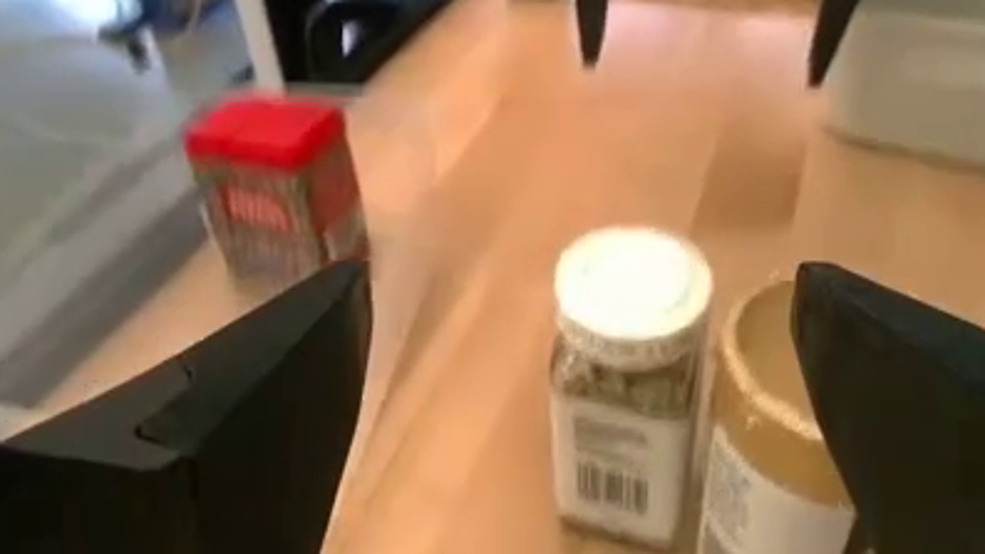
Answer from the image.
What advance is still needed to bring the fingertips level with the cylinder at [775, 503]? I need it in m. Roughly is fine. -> 0.06 meters
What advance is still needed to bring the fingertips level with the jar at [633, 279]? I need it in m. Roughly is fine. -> 0.11 meters
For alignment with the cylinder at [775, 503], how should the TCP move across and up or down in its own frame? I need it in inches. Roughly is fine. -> right by 2 inches / down by 3 inches
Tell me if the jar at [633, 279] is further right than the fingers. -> yes
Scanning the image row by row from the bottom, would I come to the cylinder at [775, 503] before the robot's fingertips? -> yes
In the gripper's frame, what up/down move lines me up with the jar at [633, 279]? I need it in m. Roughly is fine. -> down by 0.05 meters
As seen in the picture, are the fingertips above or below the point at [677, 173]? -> below
